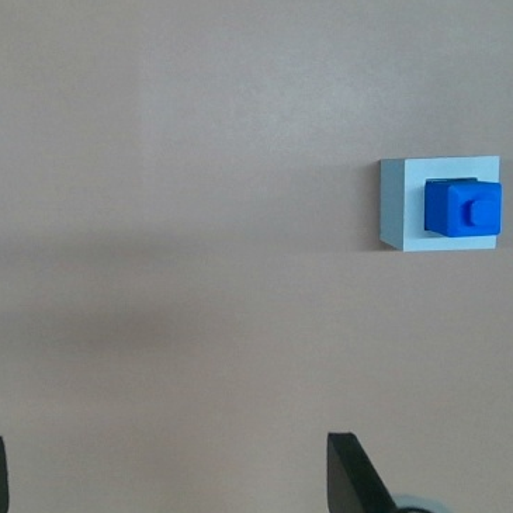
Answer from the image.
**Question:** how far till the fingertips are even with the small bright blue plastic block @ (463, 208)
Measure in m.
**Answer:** ~0.32 m

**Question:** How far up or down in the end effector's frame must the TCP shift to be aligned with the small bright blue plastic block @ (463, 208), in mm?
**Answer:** up by 45 mm

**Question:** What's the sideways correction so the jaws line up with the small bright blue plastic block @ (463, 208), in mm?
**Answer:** right by 230 mm

